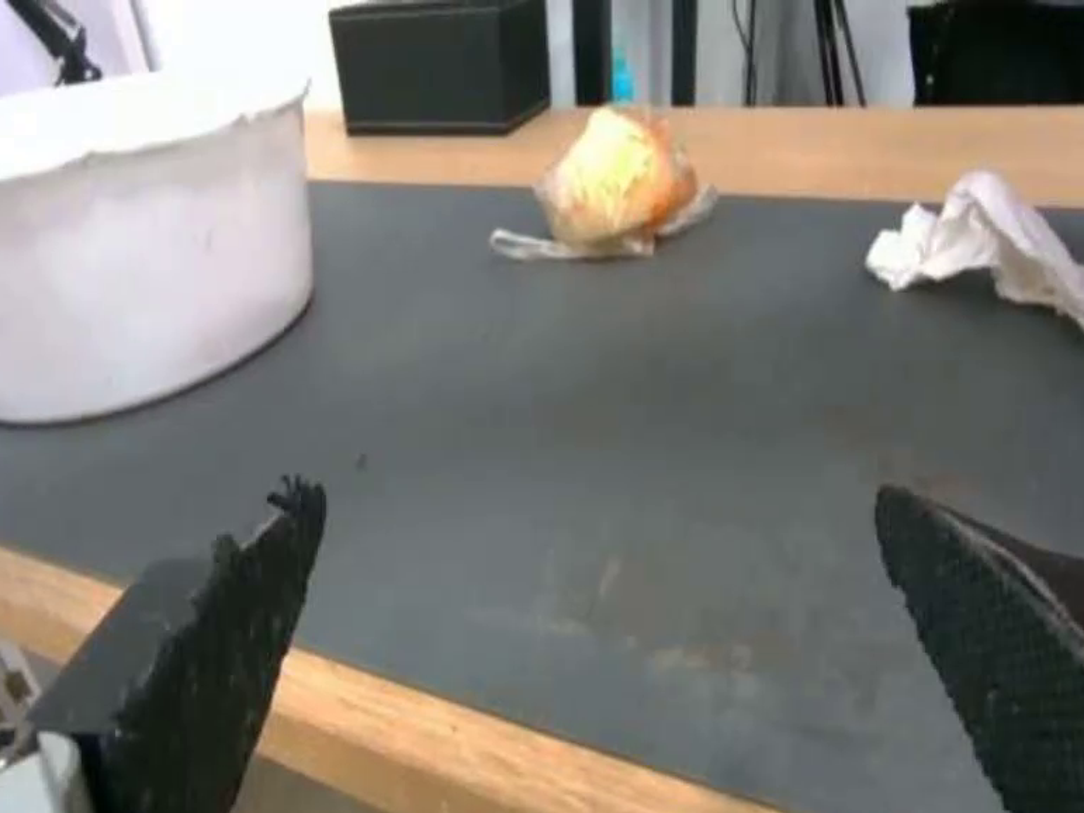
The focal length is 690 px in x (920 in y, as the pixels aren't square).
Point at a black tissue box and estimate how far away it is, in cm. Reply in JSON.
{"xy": [442, 65], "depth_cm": 68.7}
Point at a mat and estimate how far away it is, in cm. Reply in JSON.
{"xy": [581, 397], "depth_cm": 30.9}
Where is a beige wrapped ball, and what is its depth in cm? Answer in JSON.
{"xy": [619, 176], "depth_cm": 40.3}
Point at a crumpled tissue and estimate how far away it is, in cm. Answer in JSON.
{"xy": [1032, 260], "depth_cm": 31.3}
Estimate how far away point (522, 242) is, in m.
0.430
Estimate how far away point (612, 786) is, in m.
0.175
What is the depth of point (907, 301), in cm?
34.6
